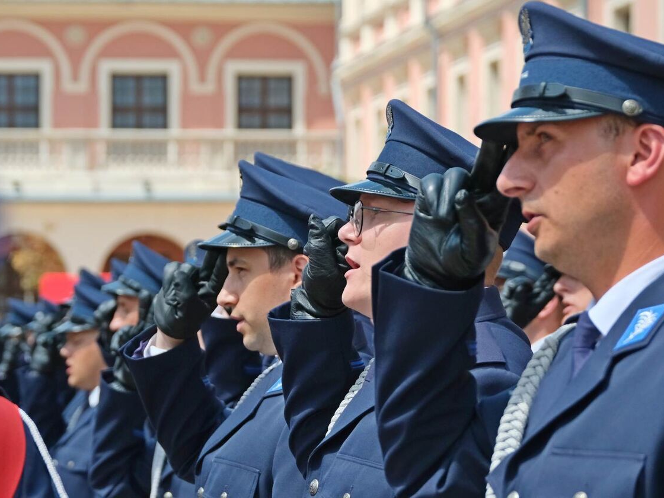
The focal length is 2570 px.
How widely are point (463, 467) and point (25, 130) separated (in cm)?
4984

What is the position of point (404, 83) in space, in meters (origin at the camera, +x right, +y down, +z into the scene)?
(1.25, -2.84, 44.18)

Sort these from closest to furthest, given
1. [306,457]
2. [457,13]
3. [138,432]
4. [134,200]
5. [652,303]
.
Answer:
[652,303]
[306,457]
[138,432]
[457,13]
[134,200]

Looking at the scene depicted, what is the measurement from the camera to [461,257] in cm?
444

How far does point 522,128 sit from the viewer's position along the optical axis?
173 inches

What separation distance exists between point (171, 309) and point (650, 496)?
15.3ft

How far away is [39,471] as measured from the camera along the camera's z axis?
5.66 metres

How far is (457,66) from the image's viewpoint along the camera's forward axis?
39.4 metres

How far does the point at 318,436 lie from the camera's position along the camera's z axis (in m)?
6.59

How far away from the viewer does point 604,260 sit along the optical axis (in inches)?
166

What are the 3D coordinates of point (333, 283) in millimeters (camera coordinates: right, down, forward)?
(4, 88, 6488)

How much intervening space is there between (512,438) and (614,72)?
2.09 ft

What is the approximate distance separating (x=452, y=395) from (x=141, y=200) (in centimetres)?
4917

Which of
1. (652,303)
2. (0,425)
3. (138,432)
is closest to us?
(652,303)

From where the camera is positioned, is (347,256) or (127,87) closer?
(347,256)

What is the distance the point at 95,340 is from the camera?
14117mm

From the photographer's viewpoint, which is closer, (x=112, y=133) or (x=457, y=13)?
(x=457, y=13)

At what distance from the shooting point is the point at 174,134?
5394 centimetres

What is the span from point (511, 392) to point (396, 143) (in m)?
1.61

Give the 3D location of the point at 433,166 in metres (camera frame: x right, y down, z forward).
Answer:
(0.24, -0.19, 6.05)

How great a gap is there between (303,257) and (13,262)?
157 ft

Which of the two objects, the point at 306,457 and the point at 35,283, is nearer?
the point at 306,457

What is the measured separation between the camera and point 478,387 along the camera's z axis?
5192 mm
